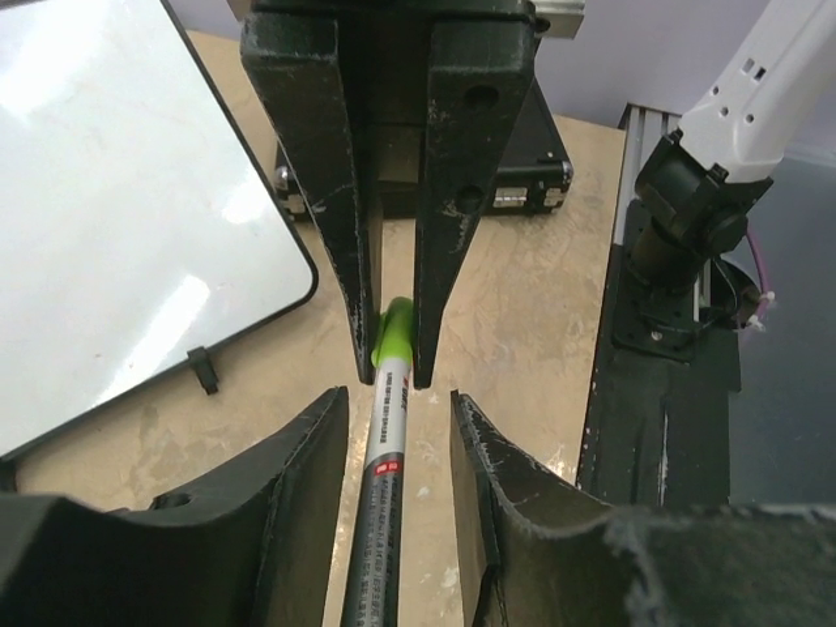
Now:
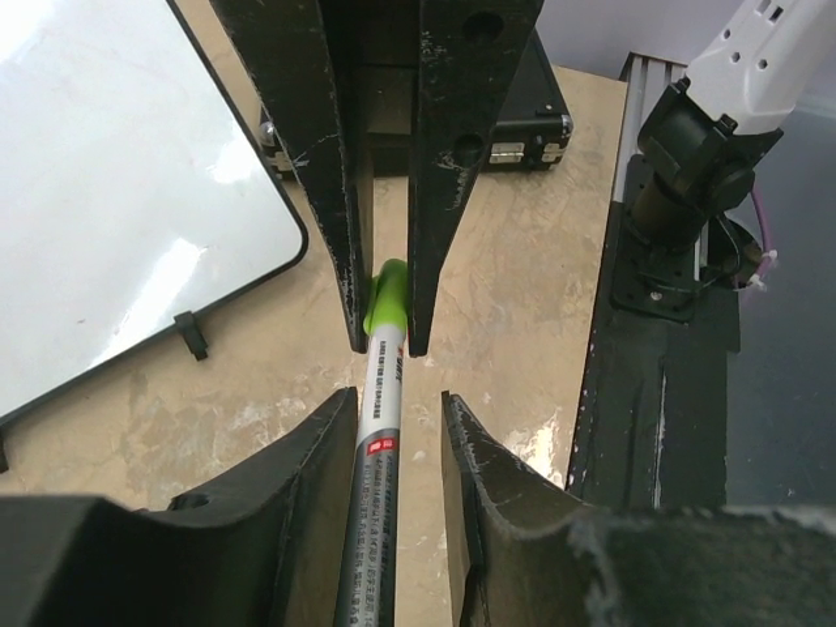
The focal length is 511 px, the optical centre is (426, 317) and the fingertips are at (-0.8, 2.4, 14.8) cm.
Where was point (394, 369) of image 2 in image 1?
[399, 398]
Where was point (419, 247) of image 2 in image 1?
[424, 286]
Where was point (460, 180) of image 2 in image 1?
[462, 226]
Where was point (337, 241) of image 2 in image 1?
[349, 279]
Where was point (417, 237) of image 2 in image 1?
[422, 276]
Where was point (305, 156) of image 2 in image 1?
[322, 203]
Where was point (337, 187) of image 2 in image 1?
[351, 231]
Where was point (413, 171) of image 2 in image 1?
[420, 217]
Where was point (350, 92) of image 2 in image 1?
[364, 146]
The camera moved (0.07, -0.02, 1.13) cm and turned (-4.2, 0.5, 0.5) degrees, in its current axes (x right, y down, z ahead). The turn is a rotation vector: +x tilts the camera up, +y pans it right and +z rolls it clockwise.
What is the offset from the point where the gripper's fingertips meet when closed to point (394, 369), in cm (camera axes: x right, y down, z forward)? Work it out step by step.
In image 1: (399, 398)
Lens distortion: small
Corrected for the turn = (399, 398) rotated by (4.2, -0.5, -0.5) degrees = (395, 360)
Parallax in y = 360 - 369 = -9 px, too small to triangulate
Depth ~ 13.9 cm
Right of the camera = (x - centre x) * depth / focal length = (394 - 426) * 13.9 / 511 = -0.9 cm
Down from the camera = (y - centre y) * depth / focal length = (369 - 317) * 13.9 / 511 = 1.4 cm
From the fingertips = (right, down, depth) - fingertips = (-0.9, 1.4, 13.9) - (-0.8, 2.4, 14.8) = (-0.1, -1.0, -0.9) cm
Would the fingertips close on that exact spot? maybe
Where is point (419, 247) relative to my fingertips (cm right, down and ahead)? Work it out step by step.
In image 1: (424, 286)
Lens distortion: small
Corrected for the turn = (424, 286) rotated by (4.2, -0.5, -0.5) degrees = (419, 248)
Parallax in y = 248 - 247 = 1 px, too small to triangulate
Depth ~ 14.7 cm
Right of the camera = (x - centre x) * depth / focal length = (419 - 426) * 14.7 / 511 = -0.2 cm
Down from the camera = (y - centre y) * depth / focal length = (247 - 317) * 14.7 / 511 = -2.0 cm
From the fingertips = (right, down, depth) - fingertips = (-0.2, -2.0, 14.7) - (-0.8, 2.4, 14.8) = (0.6, -4.4, -0.1) cm
Would the fingertips close on that exact spot? no
